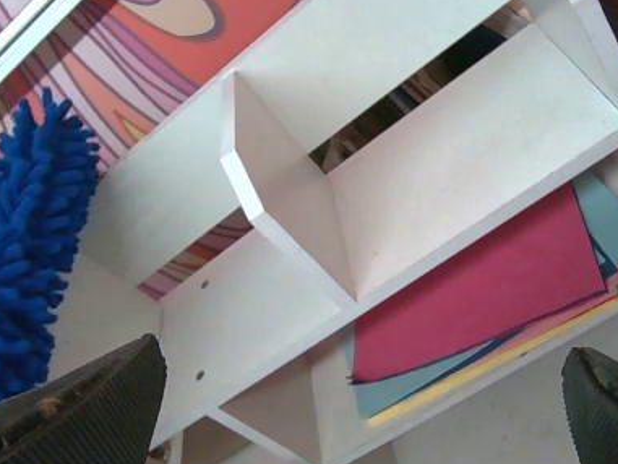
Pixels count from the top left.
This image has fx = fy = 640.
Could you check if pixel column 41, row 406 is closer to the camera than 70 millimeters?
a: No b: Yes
a: No
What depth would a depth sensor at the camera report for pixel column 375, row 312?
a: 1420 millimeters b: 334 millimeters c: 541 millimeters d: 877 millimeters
c: 541 millimeters
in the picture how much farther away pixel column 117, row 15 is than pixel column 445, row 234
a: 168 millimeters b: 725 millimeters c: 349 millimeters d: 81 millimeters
c: 349 millimeters
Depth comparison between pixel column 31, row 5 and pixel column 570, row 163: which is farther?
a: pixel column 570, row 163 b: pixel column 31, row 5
b: pixel column 31, row 5
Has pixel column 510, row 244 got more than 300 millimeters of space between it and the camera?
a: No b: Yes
b: Yes
